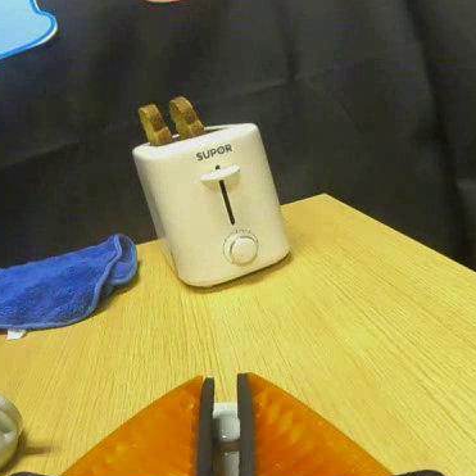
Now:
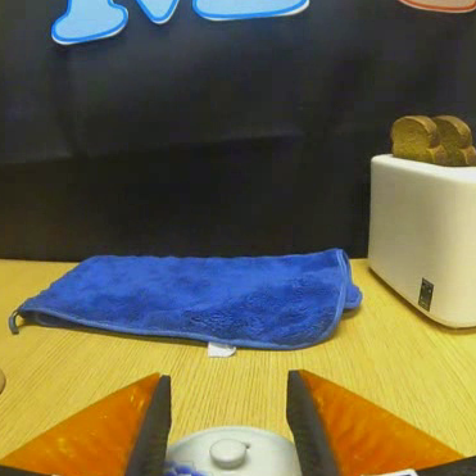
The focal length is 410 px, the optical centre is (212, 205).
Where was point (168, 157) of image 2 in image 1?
out of view
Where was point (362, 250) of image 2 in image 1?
[154, 233]
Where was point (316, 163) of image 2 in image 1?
[96, 164]
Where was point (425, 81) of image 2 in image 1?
[182, 66]
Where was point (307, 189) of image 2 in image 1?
[95, 188]
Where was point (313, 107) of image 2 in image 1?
[81, 116]
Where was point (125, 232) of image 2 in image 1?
out of view
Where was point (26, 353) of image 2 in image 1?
out of view
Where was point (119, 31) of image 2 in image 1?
out of view
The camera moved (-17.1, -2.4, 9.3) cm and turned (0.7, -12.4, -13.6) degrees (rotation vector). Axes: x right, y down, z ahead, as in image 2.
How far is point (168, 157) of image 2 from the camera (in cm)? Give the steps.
Match in image 1: out of view, so can't triangulate
Depth by eye ~ 57.7 cm
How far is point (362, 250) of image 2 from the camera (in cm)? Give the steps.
Match in image 1: (154, 233)
Lens distortion: too large to triangulate
Depth by eye ~ 58.8 cm
